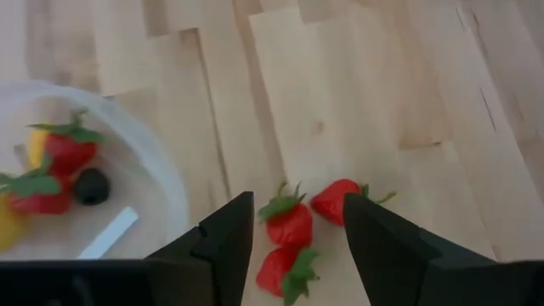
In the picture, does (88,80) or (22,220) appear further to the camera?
(88,80)

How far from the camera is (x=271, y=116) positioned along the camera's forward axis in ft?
0.71

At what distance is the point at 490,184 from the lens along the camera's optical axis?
202 mm

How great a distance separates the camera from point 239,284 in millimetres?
82

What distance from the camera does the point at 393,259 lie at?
0.07 meters

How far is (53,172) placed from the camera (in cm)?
17.7

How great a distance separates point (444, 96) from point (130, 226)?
0.26 metres

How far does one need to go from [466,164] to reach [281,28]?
0.18 m

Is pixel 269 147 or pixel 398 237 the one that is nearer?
pixel 398 237

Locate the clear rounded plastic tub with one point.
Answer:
(162, 182)

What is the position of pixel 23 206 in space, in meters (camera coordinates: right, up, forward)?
(-0.154, -0.032, 0.167)

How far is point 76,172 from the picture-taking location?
0.19 metres

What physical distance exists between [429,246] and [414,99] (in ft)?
0.60

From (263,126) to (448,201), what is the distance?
0.15 metres

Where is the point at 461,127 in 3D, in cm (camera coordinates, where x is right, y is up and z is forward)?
(14.4, 2.2, 21.1)

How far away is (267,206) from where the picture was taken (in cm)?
18.6

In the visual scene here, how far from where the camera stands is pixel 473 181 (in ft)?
0.67
